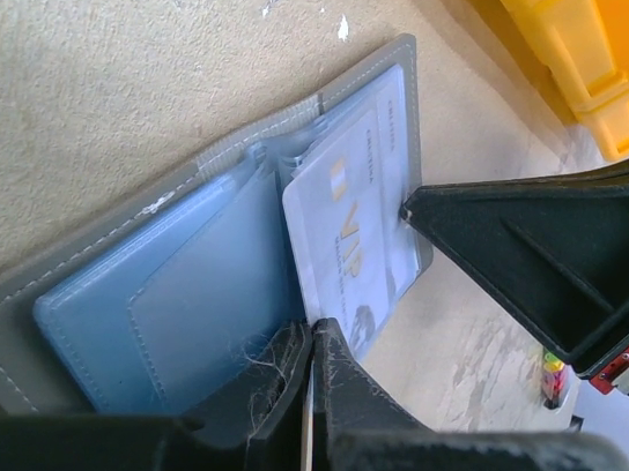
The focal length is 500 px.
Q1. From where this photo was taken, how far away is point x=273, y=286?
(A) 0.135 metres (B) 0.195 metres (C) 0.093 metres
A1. (A) 0.135 metres

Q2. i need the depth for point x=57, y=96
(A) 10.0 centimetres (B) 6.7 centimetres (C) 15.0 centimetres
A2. (A) 10.0 centimetres

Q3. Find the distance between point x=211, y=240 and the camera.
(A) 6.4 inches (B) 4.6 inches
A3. (B) 4.6 inches

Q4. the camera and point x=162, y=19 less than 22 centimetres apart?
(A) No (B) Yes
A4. (B) Yes

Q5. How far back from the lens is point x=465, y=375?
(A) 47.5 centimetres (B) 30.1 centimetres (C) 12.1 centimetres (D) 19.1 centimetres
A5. (B) 30.1 centimetres

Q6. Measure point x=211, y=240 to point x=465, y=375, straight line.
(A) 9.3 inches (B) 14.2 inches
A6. (A) 9.3 inches

